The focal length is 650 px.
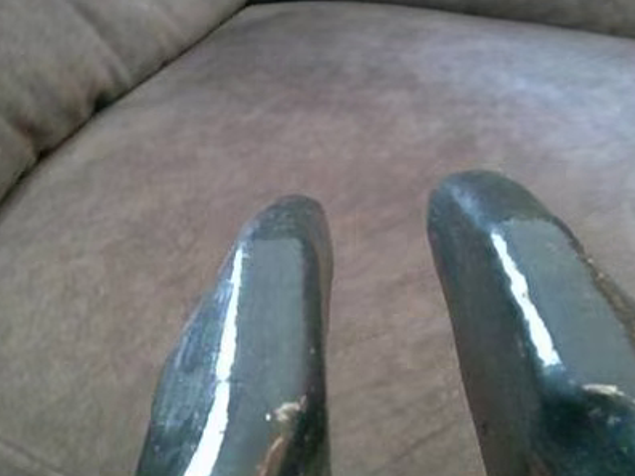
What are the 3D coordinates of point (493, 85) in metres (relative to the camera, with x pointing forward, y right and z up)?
(0.382, 0.104, 0.091)

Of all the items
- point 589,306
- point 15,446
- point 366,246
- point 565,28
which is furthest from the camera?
point 565,28

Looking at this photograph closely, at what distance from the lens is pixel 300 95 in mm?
359

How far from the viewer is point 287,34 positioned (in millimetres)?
462

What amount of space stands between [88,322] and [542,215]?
20.8 centimetres

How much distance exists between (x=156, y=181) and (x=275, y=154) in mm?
58

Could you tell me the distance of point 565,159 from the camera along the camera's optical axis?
0.316 m

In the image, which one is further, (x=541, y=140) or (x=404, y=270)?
(x=541, y=140)

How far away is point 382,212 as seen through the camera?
0.919ft

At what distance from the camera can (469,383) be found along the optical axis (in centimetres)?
8.6

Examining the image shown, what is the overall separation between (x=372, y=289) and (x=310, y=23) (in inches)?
11.95

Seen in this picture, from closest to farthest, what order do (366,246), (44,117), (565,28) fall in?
(366,246)
(44,117)
(565,28)

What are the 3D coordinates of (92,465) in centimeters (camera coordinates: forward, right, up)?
(22.8, -8.1, -8.1)

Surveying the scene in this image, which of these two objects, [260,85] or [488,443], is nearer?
[488,443]

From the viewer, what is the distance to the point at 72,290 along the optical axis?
0.253 m

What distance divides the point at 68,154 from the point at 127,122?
0.039m

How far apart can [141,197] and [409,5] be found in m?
0.383

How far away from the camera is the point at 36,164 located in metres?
0.309

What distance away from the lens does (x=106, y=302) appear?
250 millimetres

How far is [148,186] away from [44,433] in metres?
0.116

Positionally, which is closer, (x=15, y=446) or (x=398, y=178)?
(x=15, y=446)

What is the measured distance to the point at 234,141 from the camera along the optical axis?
0.318m

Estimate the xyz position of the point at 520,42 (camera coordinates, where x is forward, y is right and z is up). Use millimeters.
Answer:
(468, 148, 143)
